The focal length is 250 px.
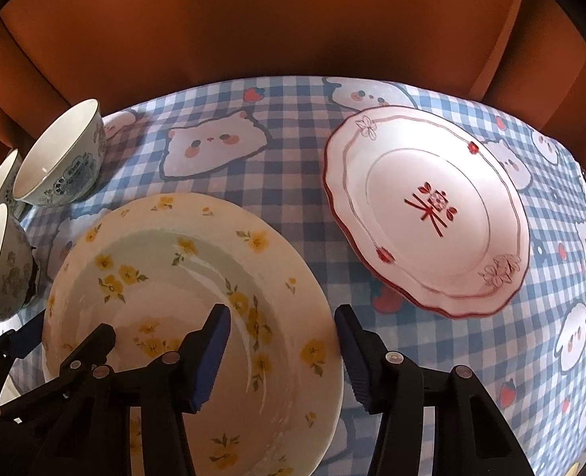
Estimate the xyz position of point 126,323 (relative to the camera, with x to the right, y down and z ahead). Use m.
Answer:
(-0.108, 0.055, 0.126)

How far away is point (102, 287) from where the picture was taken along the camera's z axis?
0.412 feet

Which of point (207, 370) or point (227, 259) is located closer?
point (207, 370)

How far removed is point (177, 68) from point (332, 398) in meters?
0.342

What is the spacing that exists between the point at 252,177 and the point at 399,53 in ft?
0.765

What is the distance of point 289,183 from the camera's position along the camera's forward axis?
0.604ft

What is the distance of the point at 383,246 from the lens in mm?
137

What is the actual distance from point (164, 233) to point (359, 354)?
4.66 inches

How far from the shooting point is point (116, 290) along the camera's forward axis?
0.130 metres

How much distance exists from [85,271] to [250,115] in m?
0.202

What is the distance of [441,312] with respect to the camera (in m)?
0.108

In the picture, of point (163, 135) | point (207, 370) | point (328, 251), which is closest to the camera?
point (207, 370)

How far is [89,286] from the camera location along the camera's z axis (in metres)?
0.120

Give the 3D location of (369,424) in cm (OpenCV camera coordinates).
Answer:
(4.8, 11.2, 11.1)

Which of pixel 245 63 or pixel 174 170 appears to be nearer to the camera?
pixel 174 170

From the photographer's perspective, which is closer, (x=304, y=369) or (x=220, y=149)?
(x=304, y=369)

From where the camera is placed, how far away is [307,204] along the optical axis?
0.576 ft

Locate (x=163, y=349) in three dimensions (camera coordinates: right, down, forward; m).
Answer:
(-0.078, 0.067, 0.123)

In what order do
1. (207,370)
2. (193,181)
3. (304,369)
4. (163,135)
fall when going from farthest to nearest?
(163,135)
(193,181)
(304,369)
(207,370)

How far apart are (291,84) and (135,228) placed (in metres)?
0.221

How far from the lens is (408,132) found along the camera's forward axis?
7.09 inches

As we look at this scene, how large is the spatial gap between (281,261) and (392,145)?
0.457 ft

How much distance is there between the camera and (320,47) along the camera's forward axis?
0.706 feet
